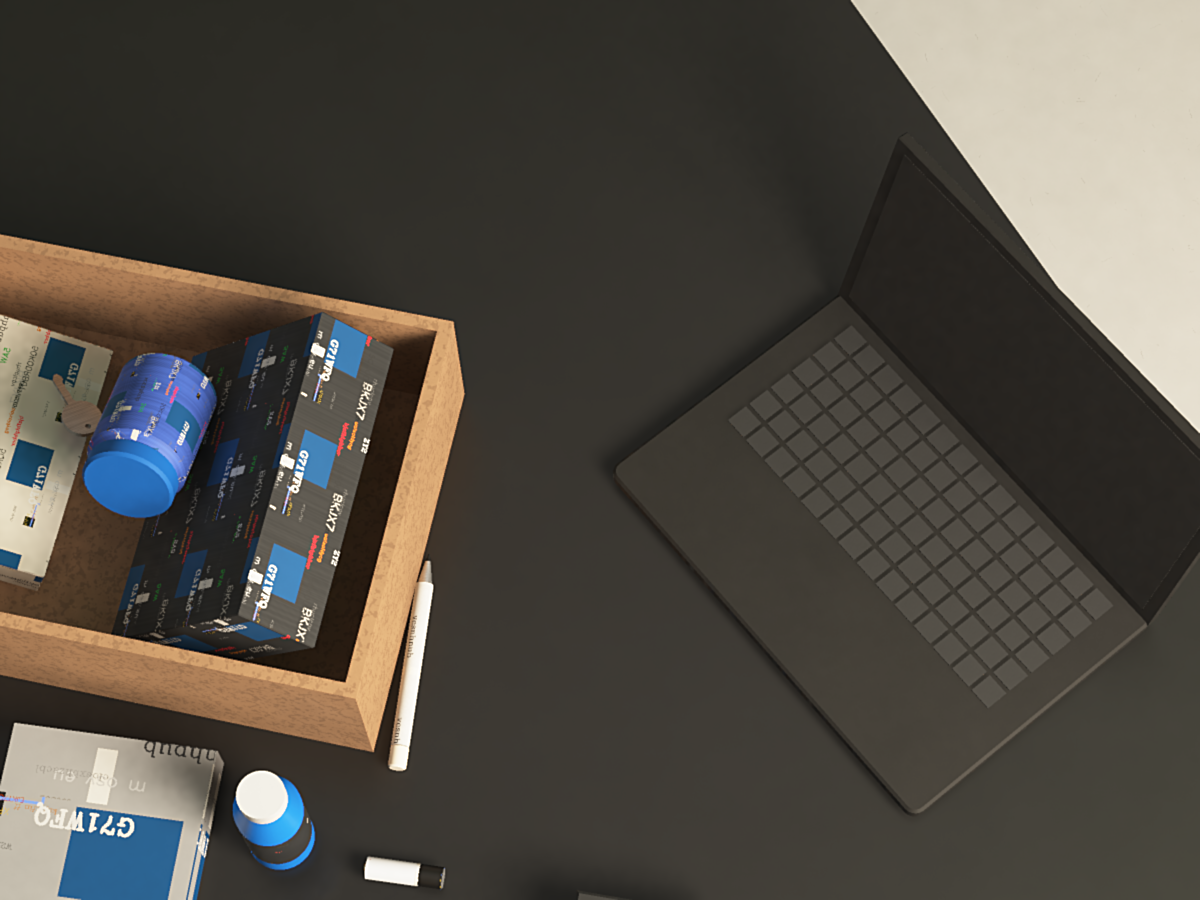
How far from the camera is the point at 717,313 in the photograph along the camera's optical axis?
1970 millimetres

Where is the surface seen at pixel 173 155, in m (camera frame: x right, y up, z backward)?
(-0.304, 0.210, -2.023)

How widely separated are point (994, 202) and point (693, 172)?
0.699 ft

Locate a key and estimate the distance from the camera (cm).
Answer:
[77,412], 189.2 cm

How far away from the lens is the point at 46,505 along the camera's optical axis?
188.0 cm

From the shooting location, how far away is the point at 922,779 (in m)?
1.832

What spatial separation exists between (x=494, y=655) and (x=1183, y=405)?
1162 millimetres

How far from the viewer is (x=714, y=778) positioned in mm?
1847

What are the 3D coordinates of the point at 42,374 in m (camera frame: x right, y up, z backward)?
(-0.374, 0.051, -1.905)

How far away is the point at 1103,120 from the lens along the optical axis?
2.946 metres

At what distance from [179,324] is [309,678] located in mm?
303

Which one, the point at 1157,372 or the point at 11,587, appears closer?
the point at 11,587

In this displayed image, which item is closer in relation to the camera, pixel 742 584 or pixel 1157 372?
pixel 742 584

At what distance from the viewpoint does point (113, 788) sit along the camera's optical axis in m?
1.819

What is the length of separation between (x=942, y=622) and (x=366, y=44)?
596 mm

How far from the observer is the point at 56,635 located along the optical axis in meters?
1.764

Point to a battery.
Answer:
(404, 872)

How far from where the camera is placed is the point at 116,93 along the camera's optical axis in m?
2.043
